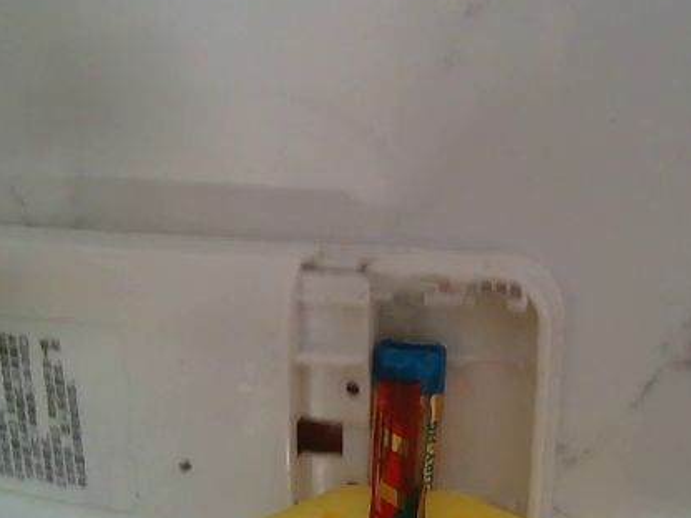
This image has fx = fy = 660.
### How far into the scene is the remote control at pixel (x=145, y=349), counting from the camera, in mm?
It's roughly 100 mm from the lens.

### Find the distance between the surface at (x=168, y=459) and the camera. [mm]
It's about 101 mm away.

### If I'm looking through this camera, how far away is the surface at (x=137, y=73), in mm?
The surface at (x=137, y=73) sits about 113 mm away.

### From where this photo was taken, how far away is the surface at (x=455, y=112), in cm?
I'd estimate 9.5 cm.

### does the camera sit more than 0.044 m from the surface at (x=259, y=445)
yes

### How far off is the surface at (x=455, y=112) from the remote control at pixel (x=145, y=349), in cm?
Around 5.8 cm.

